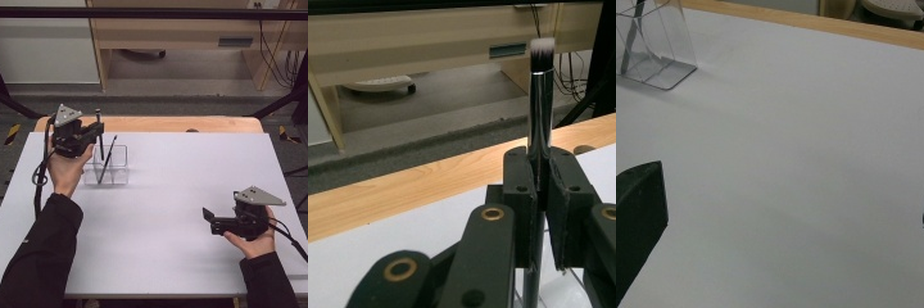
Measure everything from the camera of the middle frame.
estimated depth of point (x=524, y=51) - 1.5 meters
more remote of point (x=508, y=82) and the upright makeup brush at (x=540, y=108) - Point (x=508, y=82)
measured distance point (x=421, y=125) to point (x=524, y=51) - 0.7 meters
